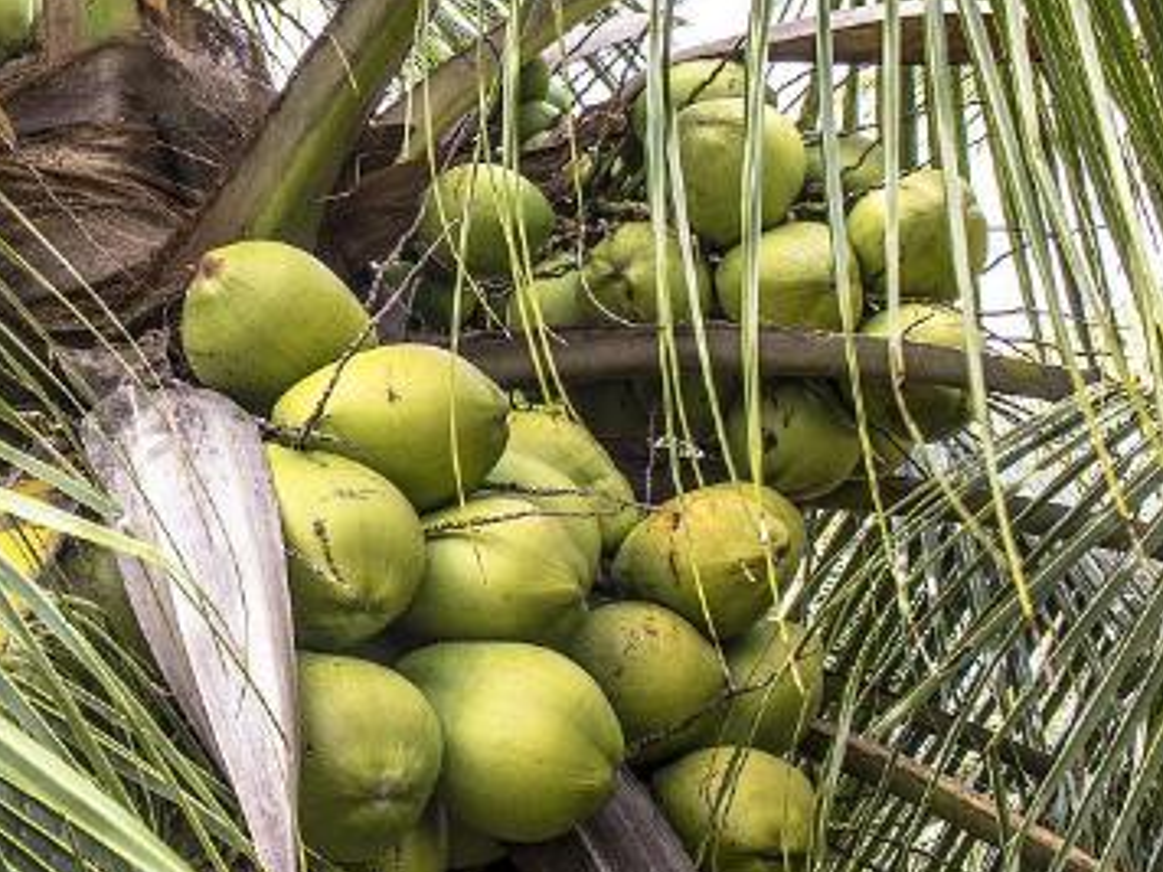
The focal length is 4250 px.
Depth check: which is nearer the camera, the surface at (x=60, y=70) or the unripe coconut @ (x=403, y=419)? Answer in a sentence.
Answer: Comparing the surface at (x=60, y=70) and the unripe coconut @ (x=403, y=419), the smaller distance from the camera belongs to the unripe coconut @ (x=403, y=419).
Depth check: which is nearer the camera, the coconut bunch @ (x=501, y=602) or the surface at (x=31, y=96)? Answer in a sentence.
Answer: Comparing the coconut bunch @ (x=501, y=602) and the surface at (x=31, y=96), the smaller distance from the camera belongs to the coconut bunch @ (x=501, y=602).
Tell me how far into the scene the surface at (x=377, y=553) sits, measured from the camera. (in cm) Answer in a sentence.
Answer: In this image, the depth of the surface at (x=377, y=553) is roughly 376.3 cm.
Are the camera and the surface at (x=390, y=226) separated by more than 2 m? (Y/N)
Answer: Y.
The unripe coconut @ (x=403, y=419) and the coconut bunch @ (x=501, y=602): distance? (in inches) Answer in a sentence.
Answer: The real-world distance between the unripe coconut @ (x=403, y=419) and the coconut bunch @ (x=501, y=602) is approximately 7.5 in.
